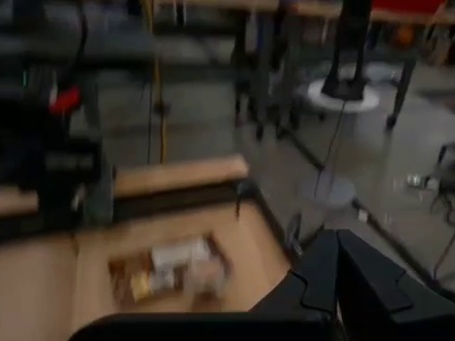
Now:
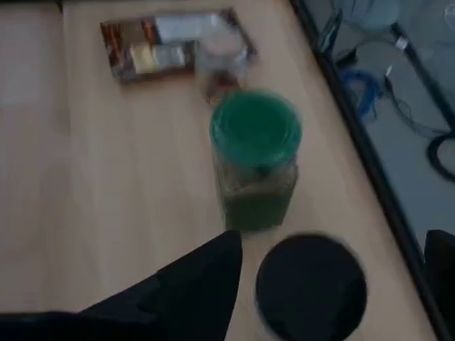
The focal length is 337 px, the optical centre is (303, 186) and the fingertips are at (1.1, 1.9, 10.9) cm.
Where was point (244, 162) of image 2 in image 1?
out of view
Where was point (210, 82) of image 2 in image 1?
[195, 301]
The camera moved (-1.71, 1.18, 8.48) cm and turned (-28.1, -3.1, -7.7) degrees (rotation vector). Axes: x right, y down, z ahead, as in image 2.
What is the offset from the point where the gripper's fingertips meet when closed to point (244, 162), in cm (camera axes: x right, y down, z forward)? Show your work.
Match in image 1: out of view, so can't triangulate
Depth by eye ≈ 15.6 cm
Right of the camera = (x − centre x) × depth / focal length = (244 − 303) × 15.6 / 337 = -2.7 cm
Down from the camera = (y − centre y) × depth / focal length = (162 − 186) × 15.6 / 337 = -1.1 cm
From the fingertips = (right, down, depth) − fingertips = (-2.7, -1.1, 15.6) − (1.1, 1.9, 10.9) = (-3.8, -3.0, 4.7) cm
Between the fingers? no
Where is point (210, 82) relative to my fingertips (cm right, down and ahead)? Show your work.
Match in image 1: (195, 301)
Lens distortion: small
Corrected for the turn = (195, 301) rotated by (28.1, 3.1, 7.7) degrees = (215, 118)
Parallax in y = 118 − 82 = 36 px
Pixels from centre = 118 − 186 = -68 px
Depth = (focal length × move down − pixels from centre × move ahead) / parallax = (337 × 1.18 − (-68) × 8.48) / 36 = (397.66 − (-576.64)) / 36 = 974.3 / 36 = 27.1 cm
Right of the camera = (x − centre x) × depth / focal length = (210 − 303) × 27.1 / 337 = -7.5 cm
Down from the camera = (y − centre y) × depth / focal length = (82 − 186) × 27.1 / 337 = -8.4 cm
From the fingertips = (right, down, depth) − fingertips = (-7.5, -8.4, 27.1) − (1.1, 1.9, 10.9) = (-8.6, -10.3, 16.2) cm
Between the fingers? no
